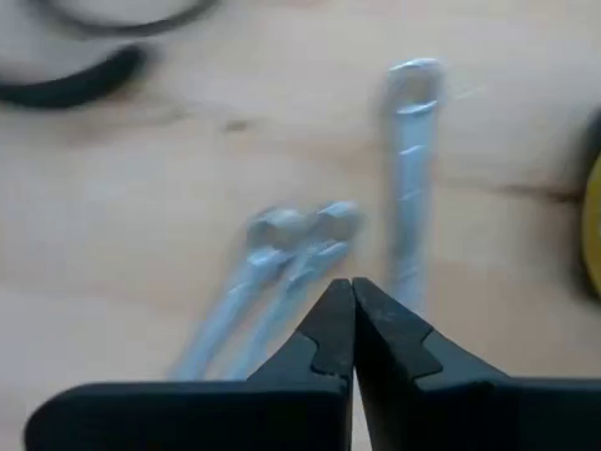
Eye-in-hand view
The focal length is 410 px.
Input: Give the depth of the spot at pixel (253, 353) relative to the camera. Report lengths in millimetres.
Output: 171 millimetres.
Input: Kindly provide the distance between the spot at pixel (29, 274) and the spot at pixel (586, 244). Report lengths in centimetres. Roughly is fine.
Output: 23 centimetres.
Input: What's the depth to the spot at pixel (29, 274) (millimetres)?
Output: 176 millimetres.
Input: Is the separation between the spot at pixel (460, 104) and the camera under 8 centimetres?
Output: No.
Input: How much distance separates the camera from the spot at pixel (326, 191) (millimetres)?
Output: 159 millimetres.
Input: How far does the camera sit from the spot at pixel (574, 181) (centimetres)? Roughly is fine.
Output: 15 centimetres.
